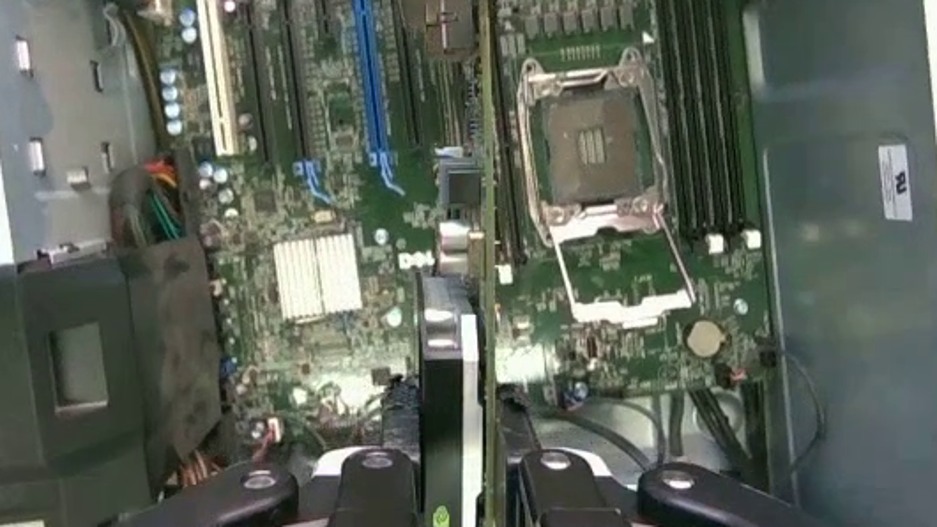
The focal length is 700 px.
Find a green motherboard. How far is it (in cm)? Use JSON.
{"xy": [335, 144], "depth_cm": 38.3}
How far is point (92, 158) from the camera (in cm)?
30.8
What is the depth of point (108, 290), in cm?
26.3
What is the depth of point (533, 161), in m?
0.381
